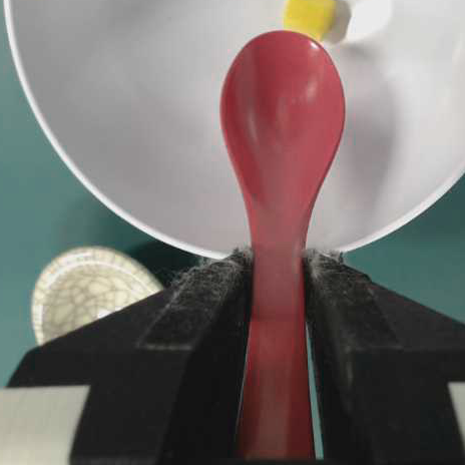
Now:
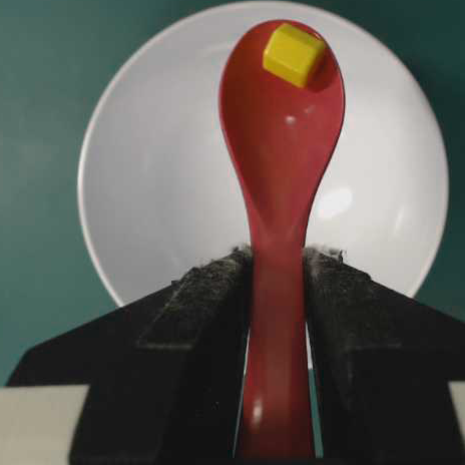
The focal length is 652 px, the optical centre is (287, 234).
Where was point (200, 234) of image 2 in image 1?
[202, 25]
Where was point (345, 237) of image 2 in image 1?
[406, 18]
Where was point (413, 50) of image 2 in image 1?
out of view
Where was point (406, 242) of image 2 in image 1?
out of view
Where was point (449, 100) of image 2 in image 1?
out of view
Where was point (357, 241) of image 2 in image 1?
[424, 23]
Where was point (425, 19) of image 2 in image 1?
out of view
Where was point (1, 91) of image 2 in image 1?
out of view
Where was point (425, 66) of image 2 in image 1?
out of view
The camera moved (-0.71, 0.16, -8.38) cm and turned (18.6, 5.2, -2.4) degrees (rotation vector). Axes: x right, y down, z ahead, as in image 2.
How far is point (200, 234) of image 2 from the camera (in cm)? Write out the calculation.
Same point in image 1: (202, 25)
Lens distortion: small
With the camera's turn undone = (202, 25) rotated by (-18.6, -5.2, 2.4) degrees = (150, 238)
Disparity in x = 150 − 200 = -50 px
Pixels from centre = 150 − 287 = -137 px
Depth = (focal length × move right − pixels from centre × move ahead) ÷ disparity = (652 × (-0.71) − (-137) × (-8.38)) ÷ (-50) = (-462.92 − 1148.06) ÷ (-50) = -1610.98 ÷ (-50) = 32.2 cm
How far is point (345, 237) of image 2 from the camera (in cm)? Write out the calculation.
Same point in image 1: (406, 18)
Lens distortion: small
With the camera's turn undone = (406, 18) rotated by (-18.6, -5.2, 2.4) degrees = (345, 242)
Disparity in y = 242 − 237 = 5 px, too small to triangulate
Depth ≈ 32.0 cm
